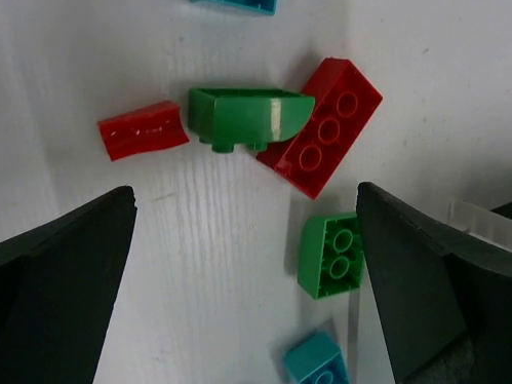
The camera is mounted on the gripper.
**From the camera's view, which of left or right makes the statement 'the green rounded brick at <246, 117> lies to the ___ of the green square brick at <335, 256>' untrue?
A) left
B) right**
B

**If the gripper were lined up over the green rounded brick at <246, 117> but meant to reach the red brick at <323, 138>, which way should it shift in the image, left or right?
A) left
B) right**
B

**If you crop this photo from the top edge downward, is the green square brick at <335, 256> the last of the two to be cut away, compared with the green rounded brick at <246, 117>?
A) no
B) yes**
B

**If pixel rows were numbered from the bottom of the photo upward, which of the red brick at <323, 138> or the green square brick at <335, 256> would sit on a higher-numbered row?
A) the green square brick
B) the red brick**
B

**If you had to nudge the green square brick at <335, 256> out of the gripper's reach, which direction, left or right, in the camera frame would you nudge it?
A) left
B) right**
B

